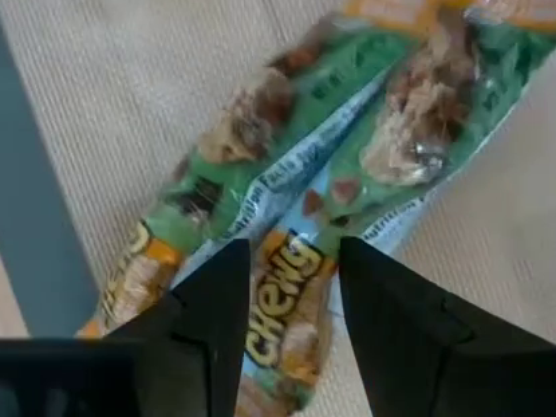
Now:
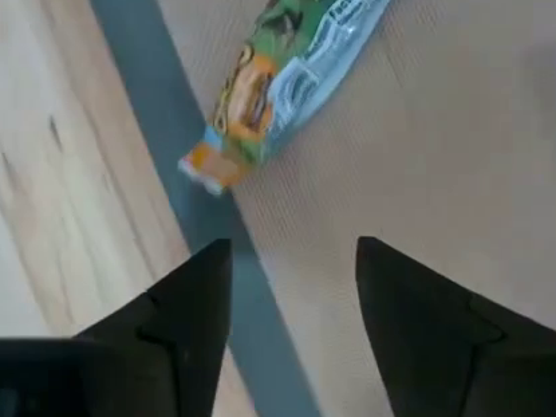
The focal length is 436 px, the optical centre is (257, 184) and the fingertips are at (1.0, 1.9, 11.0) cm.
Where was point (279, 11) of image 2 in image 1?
[188, 183]
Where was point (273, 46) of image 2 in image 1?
[180, 227]
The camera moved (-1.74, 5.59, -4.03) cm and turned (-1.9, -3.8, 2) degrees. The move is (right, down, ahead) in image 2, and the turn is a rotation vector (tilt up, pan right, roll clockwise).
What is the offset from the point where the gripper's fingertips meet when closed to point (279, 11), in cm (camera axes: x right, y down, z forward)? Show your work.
In image 1: (188, 183)
Lens distortion: small
Without the rotation = (188, 183) rotated by (1.9, 3.8, -2) degrees = (217, 170)
Parallax in y = 170 - 11 = 159 px
Pixels from centre = 170 - 184 = -14 px
Depth = (focal length · move down - pixels from centre · move ahead) / parallax = (436 · 5.59 - (-14) · (-4.03)) / 159 = (2437.24 - 56.42) / 159 = 2380.82 / 159 = 15.0 cm
Right of the camera = (x - centre x) · depth / focal length = (279 - 257) · 15.0 / 436 = 0.8 cm
Down from the camera = (y - centre y) · depth / focal length = (11 - 184) · 15.0 / 436 = -6.0 cm
Offset = (right, down, depth) - fingertips = (0.8, -6.0, 15.0) - (1.0, 1.9, 11.0) = (-0.2, -7.9, 4.0) cm
Between the fingers? no
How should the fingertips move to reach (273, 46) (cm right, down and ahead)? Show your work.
In image 1: (180, 227)
Lens distortion: small
Without the rotation = (180, 227) rotated by (1.9, 3.8, -2) degrees = (211, 214)
Parallax in y = 214 - 46 = 168 px
Pixels from centre = 214 - 184 = 30 px
Depth = (focal length · move down - pixels from centre · move ahead) / parallax = (436 · 5.59 - 30 · (-4.03)) / 168 = (2437.24 - (-120.9)) / 168 = 2558.14 / 168 = 15.2 cm
Right of the camera = (x - centre x) · depth / focal length = (273 - 257) · 15.2 / 436 = 0.6 cm
Down from the camera = (y - centre y) · depth / focal length = (46 - 184) · 15.2 / 436 = -4.8 cm
Offset = (right, down, depth) - fingertips = (0.6, -4.8, 15.2) - (1.0, 1.9, 11.0) = (-0.4, -6.7, 4.2) cm
Between the fingers? no
